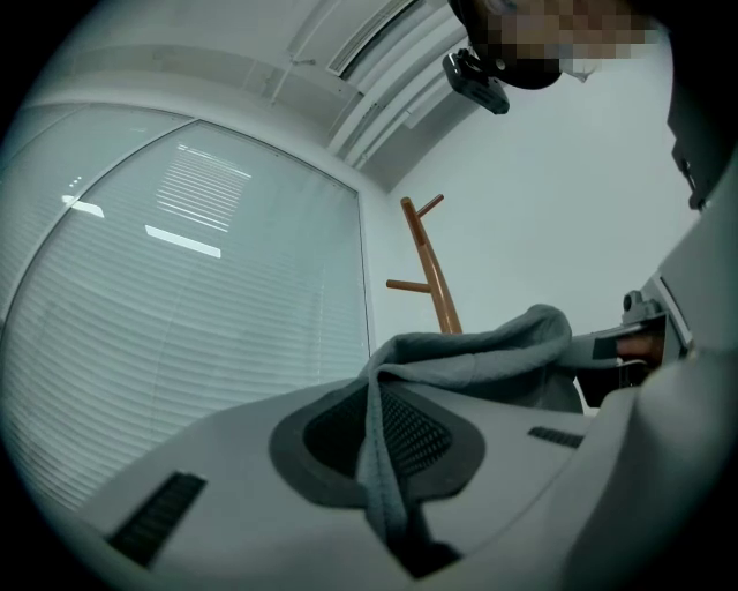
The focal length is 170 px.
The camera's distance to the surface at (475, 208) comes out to 69 cm.
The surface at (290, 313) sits 44 cm from the camera.
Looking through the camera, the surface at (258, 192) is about 52 cm away.
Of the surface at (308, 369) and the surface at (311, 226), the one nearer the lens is the surface at (308, 369).
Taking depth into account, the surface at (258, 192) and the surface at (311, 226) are 24 cm apart.
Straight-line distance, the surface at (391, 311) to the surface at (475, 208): 62 cm.
